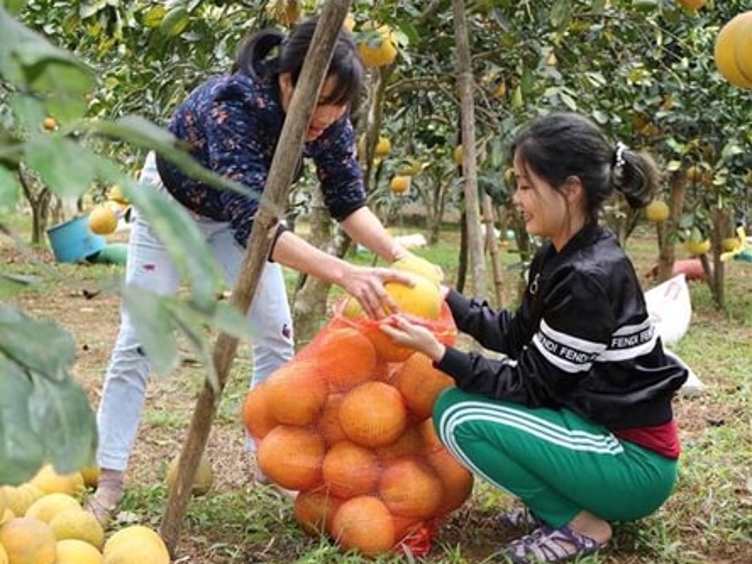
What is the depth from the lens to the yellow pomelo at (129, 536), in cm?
213.3
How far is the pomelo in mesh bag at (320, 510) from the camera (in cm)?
263.9
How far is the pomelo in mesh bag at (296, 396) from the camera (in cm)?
259.6
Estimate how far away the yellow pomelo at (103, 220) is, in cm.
810.2
